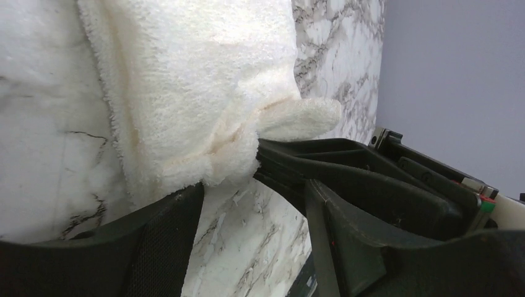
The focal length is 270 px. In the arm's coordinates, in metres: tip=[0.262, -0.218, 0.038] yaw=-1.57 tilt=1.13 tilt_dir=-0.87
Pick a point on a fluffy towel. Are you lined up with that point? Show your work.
Fluffy towel: at (195, 55)
Going straight down, the gripper lands at: (251, 185)
Offset right in the image ~ -0.015 m
Offset up in the image ~ 0.068 m
Image right, in the arm's axes = (cos(yaw), sin(yaw)) = (cos(-1.57), sin(-1.57)) = (0.001, -1.000)
Image up, in the arm's axes = (-sin(yaw), cos(yaw)) = (1.000, 0.001)
Move = offset right * image right + offset up * image up = -0.015 * (0.001, -1.000) + 0.068 * (1.000, 0.001) = (0.068, 0.015) m
Target = tip + move = (0.262, -0.218) + (0.068, 0.015) = (0.330, -0.203) m
Length of the move = sqrt(0.068**2 + 0.015**2) = 0.070 m
Lined up (within 0.02 m)? 0.070 >= 0.02, so no
